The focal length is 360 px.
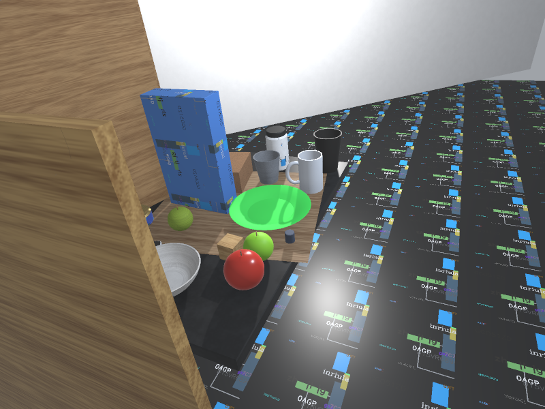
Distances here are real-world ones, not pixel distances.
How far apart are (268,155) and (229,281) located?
48.9 centimetres

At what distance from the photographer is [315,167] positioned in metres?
0.946

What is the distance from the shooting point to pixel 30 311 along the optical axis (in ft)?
1.782

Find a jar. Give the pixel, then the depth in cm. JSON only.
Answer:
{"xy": [278, 144], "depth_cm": 106.0}

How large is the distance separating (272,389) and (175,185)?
0.930 metres

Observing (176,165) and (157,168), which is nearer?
(176,165)

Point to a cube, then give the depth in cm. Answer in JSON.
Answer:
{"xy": [229, 245], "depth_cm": 76.4}

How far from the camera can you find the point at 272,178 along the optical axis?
1041 millimetres

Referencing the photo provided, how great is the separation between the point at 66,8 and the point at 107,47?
0.102 meters

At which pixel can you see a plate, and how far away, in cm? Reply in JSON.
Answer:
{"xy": [270, 207], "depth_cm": 94.2}

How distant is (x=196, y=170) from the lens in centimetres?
90.2

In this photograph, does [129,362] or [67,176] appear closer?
[67,176]

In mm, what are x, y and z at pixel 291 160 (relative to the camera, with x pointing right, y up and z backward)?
(63, 143, -1171)

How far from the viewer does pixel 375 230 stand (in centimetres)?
217.3

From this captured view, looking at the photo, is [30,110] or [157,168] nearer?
[30,110]

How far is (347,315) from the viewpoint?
1.671 metres

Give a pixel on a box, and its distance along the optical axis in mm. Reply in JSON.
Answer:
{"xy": [191, 146], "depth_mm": 867}

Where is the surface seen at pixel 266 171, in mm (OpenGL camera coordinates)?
(-18, 94, -1022)

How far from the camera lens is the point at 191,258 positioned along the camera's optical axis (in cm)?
76.4

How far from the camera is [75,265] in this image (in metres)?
0.395

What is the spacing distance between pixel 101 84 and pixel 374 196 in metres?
2.009
